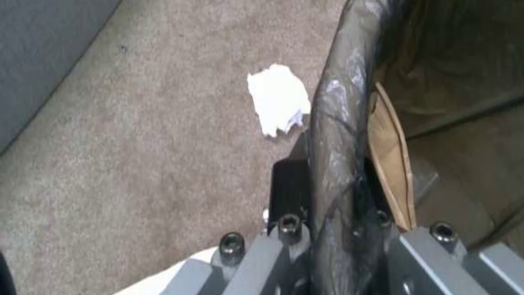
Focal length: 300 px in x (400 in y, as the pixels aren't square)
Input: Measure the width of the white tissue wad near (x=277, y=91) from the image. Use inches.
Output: About 3.5 inches.
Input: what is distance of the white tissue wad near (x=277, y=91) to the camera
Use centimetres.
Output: About 51.2 centimetres.
